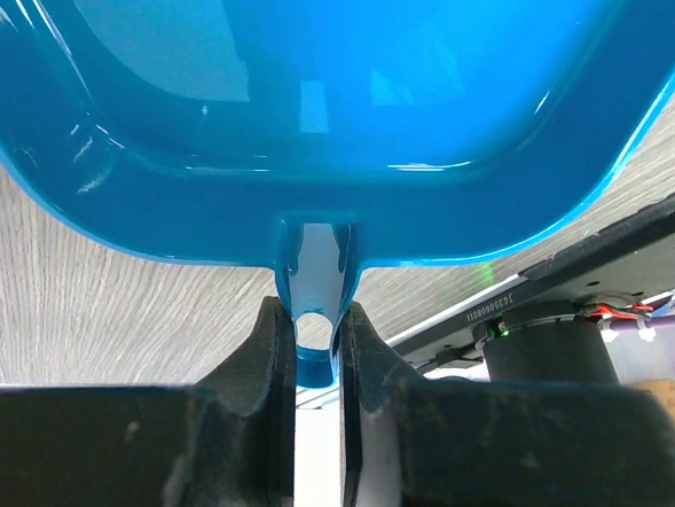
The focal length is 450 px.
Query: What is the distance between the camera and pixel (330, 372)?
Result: 14.8 centimeters.
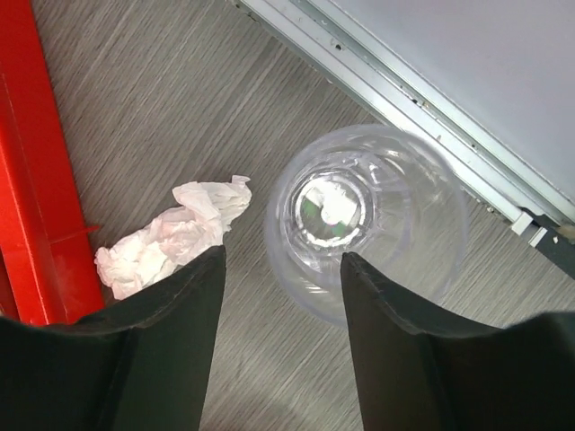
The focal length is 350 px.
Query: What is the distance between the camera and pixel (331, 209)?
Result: 25.1 centimeters.
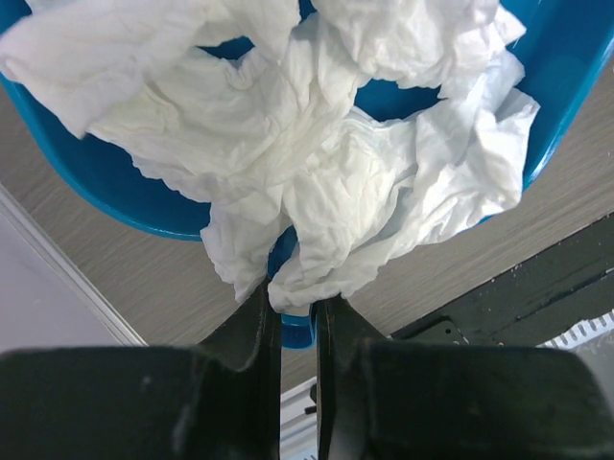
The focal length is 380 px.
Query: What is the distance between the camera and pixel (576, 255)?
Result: 40.1 centimeters.
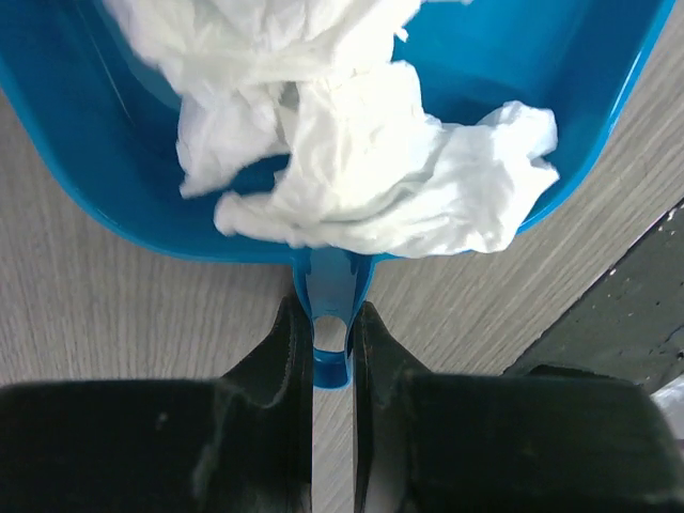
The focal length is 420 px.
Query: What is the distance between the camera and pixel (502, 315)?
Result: 17.3 centimeters.
